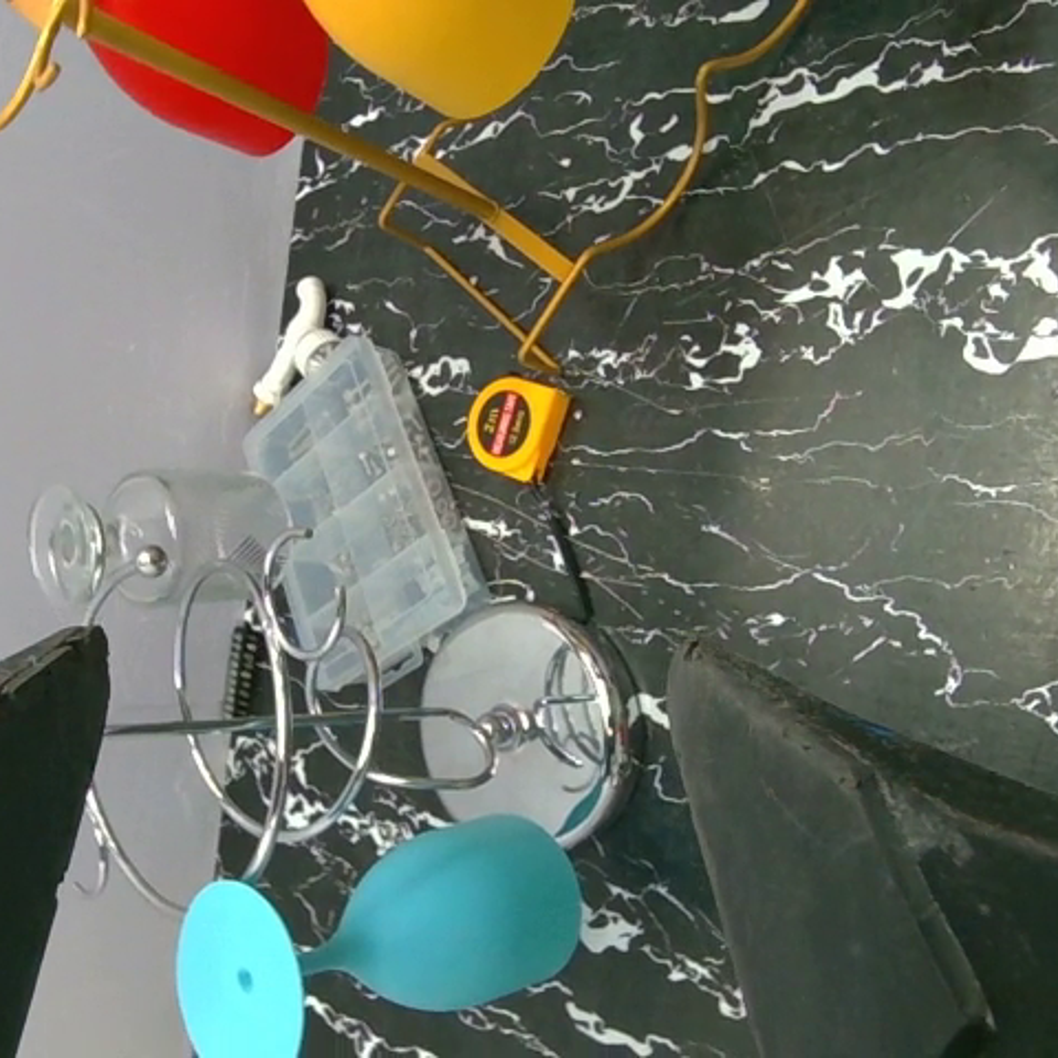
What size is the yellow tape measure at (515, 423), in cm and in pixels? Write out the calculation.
True size ≈ 5.6 cm
Opposite edges: (497, 472), (531, 381)
Apparent size = √((531 - 497)² + (472 - 381)²) = 97 px
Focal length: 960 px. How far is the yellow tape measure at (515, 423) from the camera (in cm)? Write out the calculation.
Distance = focal length × true size / apparent size = 960 × 5.6 / 97 = 55.4 cm
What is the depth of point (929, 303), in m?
0.426
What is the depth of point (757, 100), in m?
0.489
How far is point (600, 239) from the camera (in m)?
0.550
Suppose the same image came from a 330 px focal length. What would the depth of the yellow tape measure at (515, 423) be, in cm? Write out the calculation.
Distance = focal length × true size / apparent size = 330 × 5.6 / 97 = 19.1 cm
